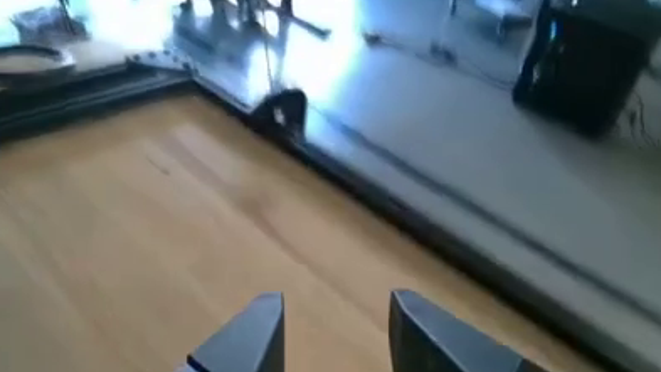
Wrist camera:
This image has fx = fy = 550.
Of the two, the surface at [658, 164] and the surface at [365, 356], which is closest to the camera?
The surface at [365, 356].

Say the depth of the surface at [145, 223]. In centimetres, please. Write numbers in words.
Forty-four centimetres.

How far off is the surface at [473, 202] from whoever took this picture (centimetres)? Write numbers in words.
Two hundred sixteen centimetres.

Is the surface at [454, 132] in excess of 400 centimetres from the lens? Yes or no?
No.

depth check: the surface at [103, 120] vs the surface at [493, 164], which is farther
The surface at [493, 164].

